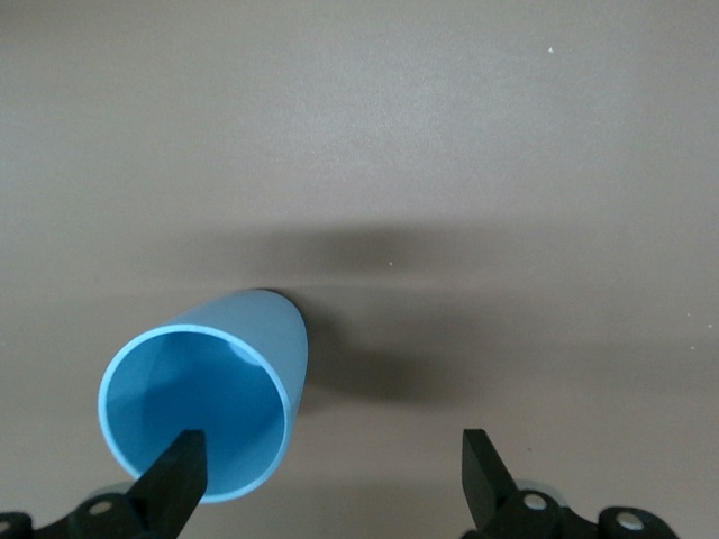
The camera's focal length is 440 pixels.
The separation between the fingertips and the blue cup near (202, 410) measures 11 centimetres.
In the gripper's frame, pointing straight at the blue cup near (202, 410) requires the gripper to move down.
